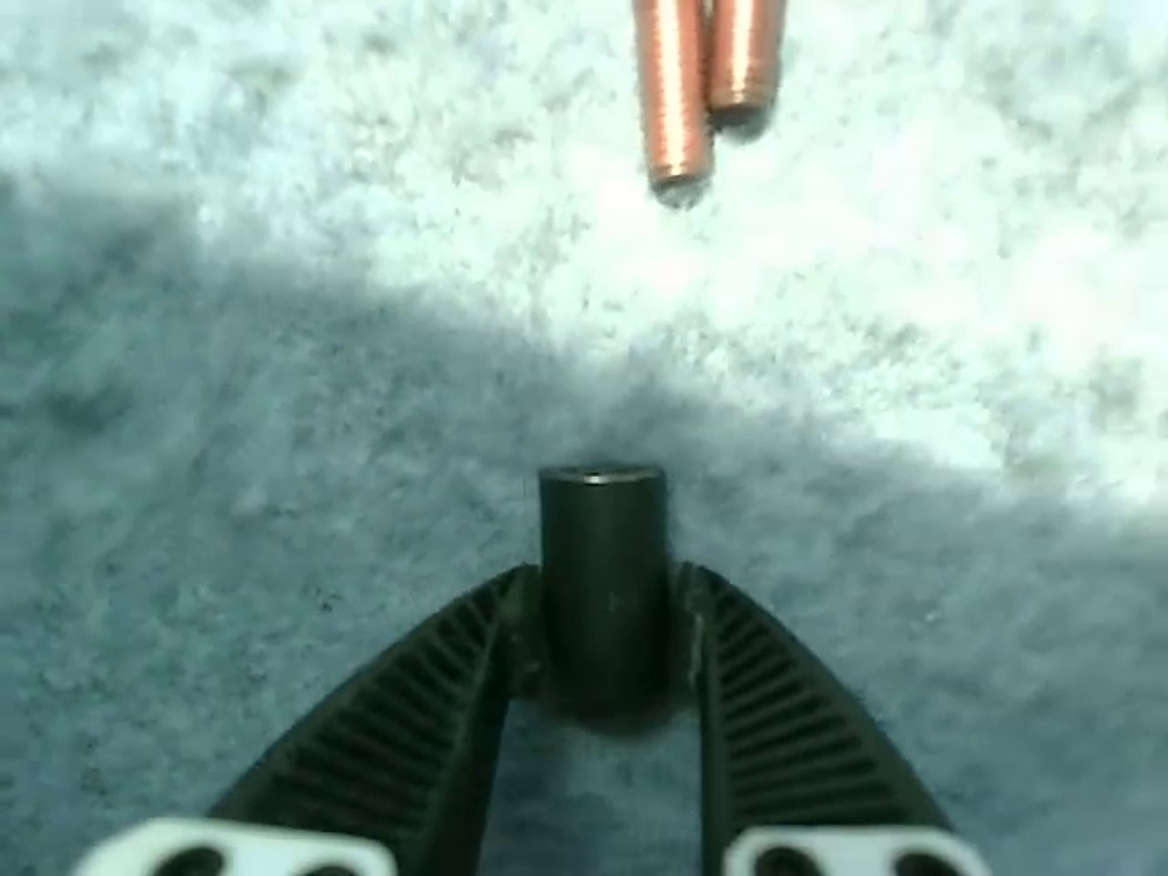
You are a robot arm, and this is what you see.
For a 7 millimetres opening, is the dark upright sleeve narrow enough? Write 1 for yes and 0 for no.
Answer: 0
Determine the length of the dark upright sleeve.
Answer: about 35 millimetres
